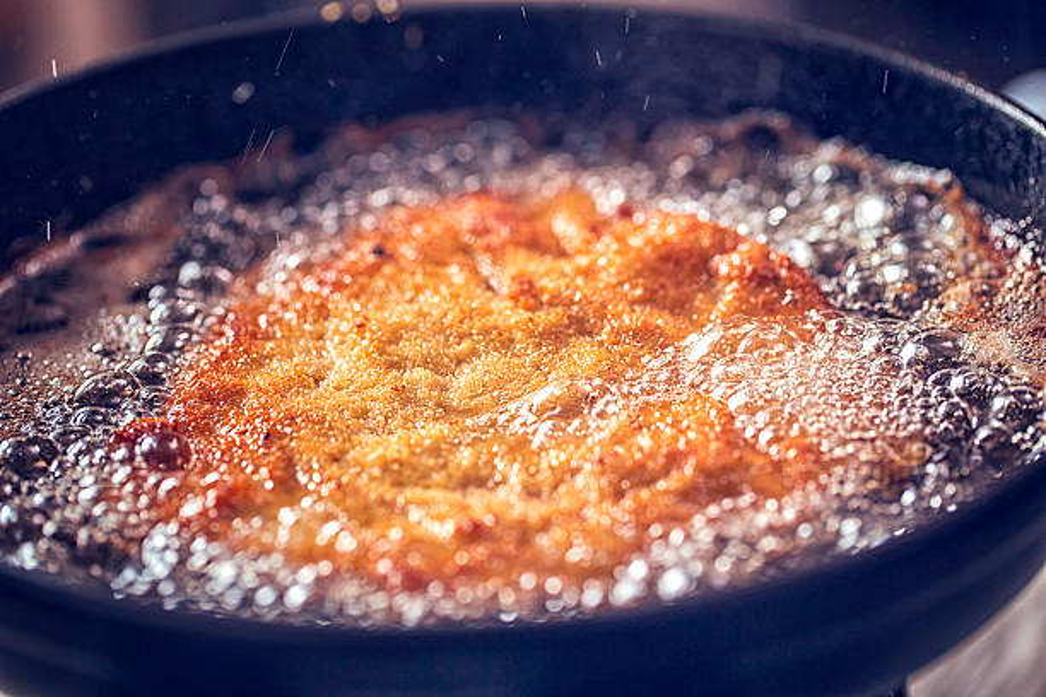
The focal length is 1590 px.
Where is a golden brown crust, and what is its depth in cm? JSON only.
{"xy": [475, 397], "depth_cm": 37.8}
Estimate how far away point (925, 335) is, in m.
0.393
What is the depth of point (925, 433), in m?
0.359
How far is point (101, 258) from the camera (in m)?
0.448
